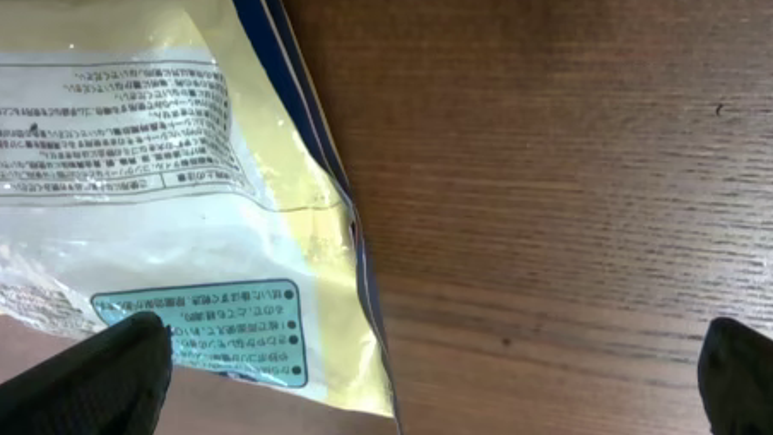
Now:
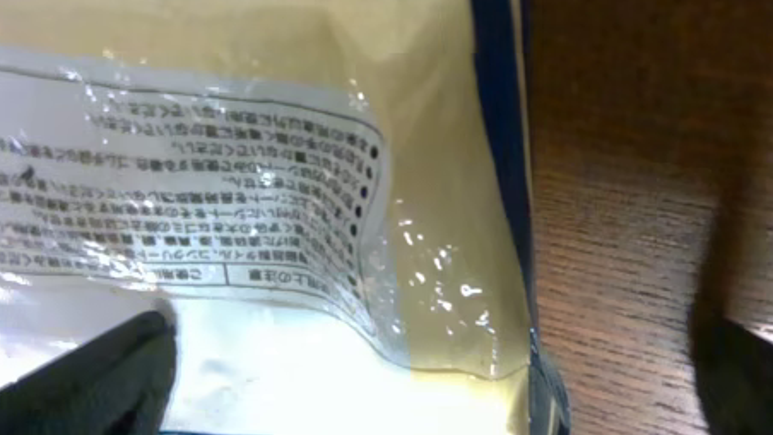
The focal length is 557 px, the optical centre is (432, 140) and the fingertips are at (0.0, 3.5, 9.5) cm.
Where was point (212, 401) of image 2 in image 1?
[174, 265]
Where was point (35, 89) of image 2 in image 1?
[29, 74]
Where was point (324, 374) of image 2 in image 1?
[238, 237]
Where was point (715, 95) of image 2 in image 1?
[436, 23]
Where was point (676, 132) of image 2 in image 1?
[422, 49]
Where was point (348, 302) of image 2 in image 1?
[240, 180]
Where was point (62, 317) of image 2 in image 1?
[68, 224]
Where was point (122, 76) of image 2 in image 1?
[80, 58]
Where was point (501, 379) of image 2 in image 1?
[331, 207]
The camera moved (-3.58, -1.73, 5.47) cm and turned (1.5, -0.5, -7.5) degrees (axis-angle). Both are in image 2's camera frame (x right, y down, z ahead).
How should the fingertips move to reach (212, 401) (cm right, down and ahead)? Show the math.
In image 1: (174, 265)
Lens distortion: small
Corrected for the turn = (174, 265) rotated by (-1.5, 0.5, 7.5) degrees = (163, 245)
Disparity in y = 245 − 401 = -156 px
Pixels from centre = 245 − 140 = 105 px
Depth = (focal length × move down − pixels from centre × move ahead) / disparity = (557 × (-1.73) − 105 × 5.47) / (-156) = (-963.61 − 574.35) / (-156) = -1537.96 / (-156) = 9.9 cm
Right of the camera = (x − centre x) × depth / focal length = (212 − 432) × 9.9 / 557 = -3.9 cm
Down from the camera = (y − centre y) × depth / focal length = (401 − 140) × 9.9 / 557 = 4.6 cm
Offset = (right, down, depth) − fingertips = (-3.9, 4.6, 9.9) − (0.0, 3.5, 9.5) = (-3.9, 1.1, 0.4) cm
Between the fingers? maybe
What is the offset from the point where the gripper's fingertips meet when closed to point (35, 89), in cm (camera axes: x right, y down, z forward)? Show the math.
In image 1: (29, 74)
Lens distortion: small
Corrected for the turn = (29, 74) rotated by (-1.5, 0.5, 7.5) degrees = (49, 38)
Disparity in y = 38 − 89 = -51 px
Pixels from centre = 38 − 140 = -102 px
Depth = (focal length × move down − pixels from centre × move ahead) / disparity = (557 × (-1.73) − (-102) × 5.47) / (-51) = (-963.61 − (-557.94)) / (-51) = -405.67 / (-51) = 8.0 cm
Right of the camera = (x − centre x) × depth / focal length = (35 − 432) × 8.0 / 557 = -5.7 cm
Down from the camera = (y − centre y) × depth / focal length = (89 − 140) × 8.0 / 557 = -0.7 cm
Offset = (right, down, depth) − fingertips = (-5.7, -0.7, 8.0) − (0.0, 3.5, 9.5) = (-5.7, -4.2, -1.5) cm
Between the fingers? no
